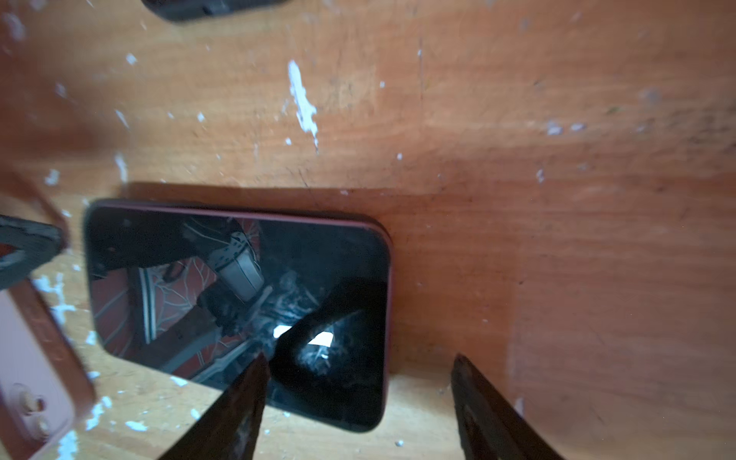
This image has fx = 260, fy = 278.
From where this photo was taken, how far away is the spot at 194,391? Answer: It's 132 millimetres away.
For this image, determine the depth of the spot at 477,427. Answer: It's 76 millimetres away.
Is distance camera to the spot at 374,160 smaller than 50 millimetres? True or false? Answer: False.
If I'm looking through this camera, how far away is the spot at 83,175? Answer: Roughly 137 millimetres from the viewpoint.
Could you estimate how far the spot at 123,243 is from the camera? Answer: Approximately 118 millimetres.
Any idea how far the spot at 123,243 is from the spot at 464,403? Answer: Close to 153 millimetres.
What distance separates the spot at 464,403 from the camera? Answer: The spot at 464,403 sits about 82 millimetres away.
Less than 70 millimetres from the camera: is that where the spot at 297,242 is? True or false? Answer: False.
